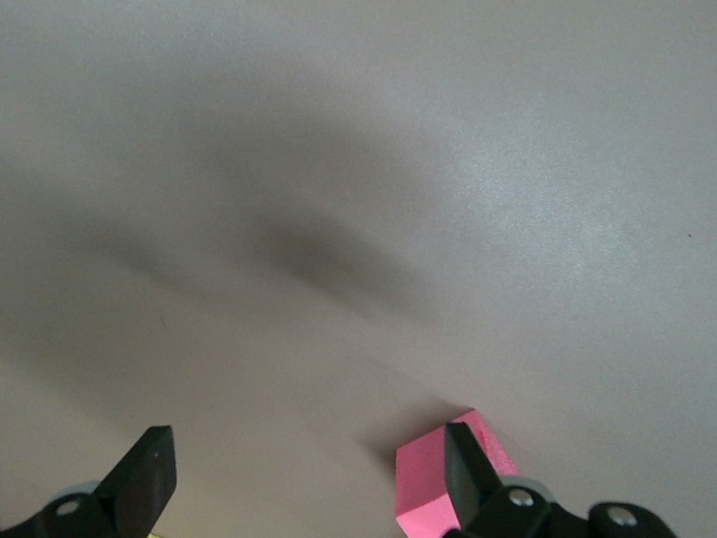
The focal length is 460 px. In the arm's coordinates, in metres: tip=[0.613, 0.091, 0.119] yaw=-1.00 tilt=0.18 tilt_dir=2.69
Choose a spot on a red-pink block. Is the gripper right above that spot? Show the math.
Red-pink block: at (422, 480)
Spot straight below the gripper: (350, 320)
Gap right in the picture ≈ 0.044 m
Gap up in the picture ≈ -0.081 m
Picture right, in the arm's axes = (cos(yaw), sin(yaw)) = (cos(-1.00), sin(-1.00)) = (0.540, -0.841)
Picture up, in the arm's axes = (-sin(yaw), cos(yaw)) = (0.841, 0.540)
Move = gap right * picture right + gap up * picture up = 0.044 * (0.540, -0.841) + (-0.081) * (0.841, 0.540) = (-0.044, -0.081) m
Goal = tip + move = (0.613, 0.091) + (-0.044, -0.081) = (0.569, 0.010) m
Length of the move = sqrt((-0.044)^2 + (-0.081)^2) = 0.092 m
Lined up (within 0.02 m)? 0.092 >= 0.02, so no
